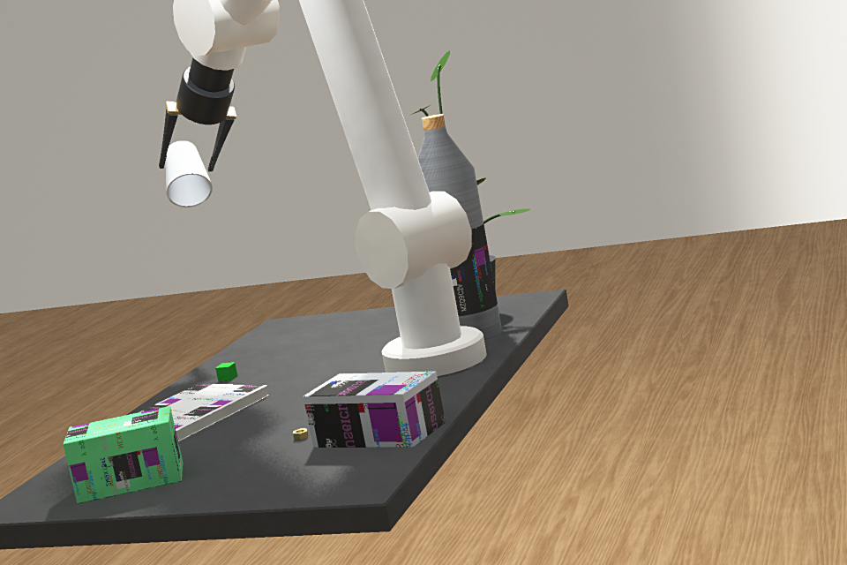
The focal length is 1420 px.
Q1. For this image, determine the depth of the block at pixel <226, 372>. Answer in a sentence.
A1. The camera is 199 centimeters from the block at pixel <226, 372>.

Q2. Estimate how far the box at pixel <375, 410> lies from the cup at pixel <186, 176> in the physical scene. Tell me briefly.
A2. Around 81 centimeters.

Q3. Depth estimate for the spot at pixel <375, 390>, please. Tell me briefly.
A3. 157 centimeters, roughly.

